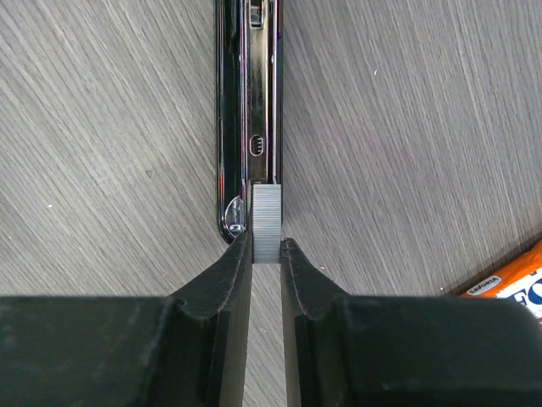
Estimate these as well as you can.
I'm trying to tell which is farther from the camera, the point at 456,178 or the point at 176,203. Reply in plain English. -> Of the two, the point at 456,178 and the point at 176,203, the farther is the point at 456,178.
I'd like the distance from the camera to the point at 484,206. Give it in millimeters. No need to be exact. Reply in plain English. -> From the lens, the point at 484,206 is about 220 millimetres away.
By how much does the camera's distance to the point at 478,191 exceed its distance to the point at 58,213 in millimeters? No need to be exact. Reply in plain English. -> The range offset of the point at 478,191 beyond the point at 58,213 is 49 millimetres.
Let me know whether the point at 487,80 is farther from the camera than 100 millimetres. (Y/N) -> Y
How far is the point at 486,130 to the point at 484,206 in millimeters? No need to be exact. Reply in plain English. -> The distance of the point at 486,130 from the point at 484,206 is about 51 millimetres.
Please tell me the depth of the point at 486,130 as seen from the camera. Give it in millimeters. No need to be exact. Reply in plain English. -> In camera coordinates, the point at 486,130 has a depth of 206 millimetres.
